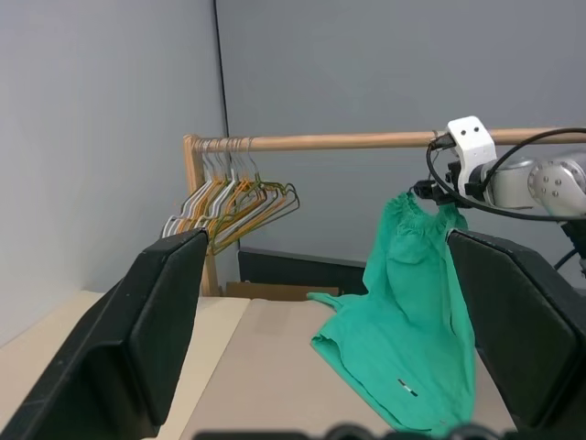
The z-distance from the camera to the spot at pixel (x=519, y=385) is 73 mm.
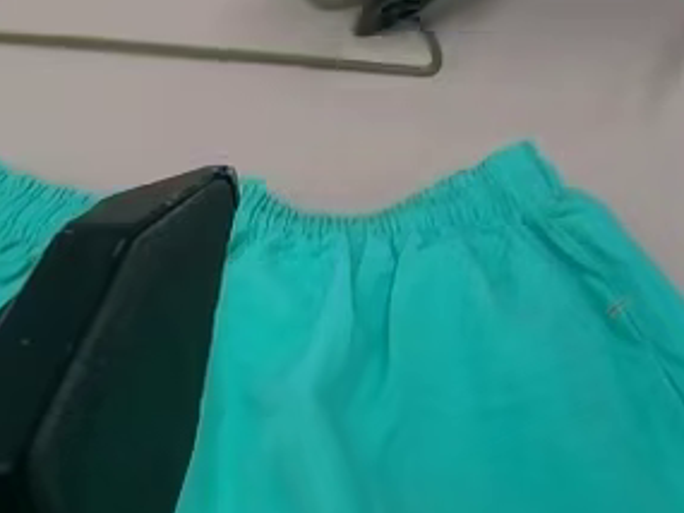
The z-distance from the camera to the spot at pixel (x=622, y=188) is 364 mm.
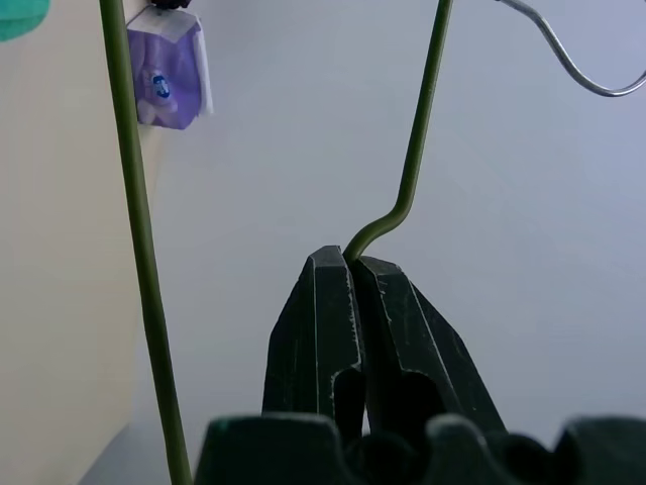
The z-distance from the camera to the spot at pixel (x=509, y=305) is 599 mm.
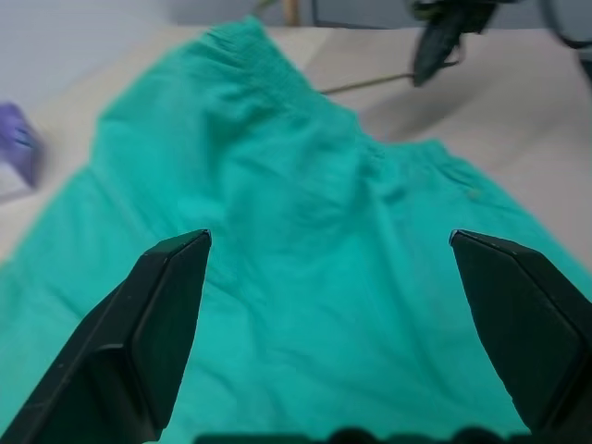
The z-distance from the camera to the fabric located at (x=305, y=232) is 289 mm.
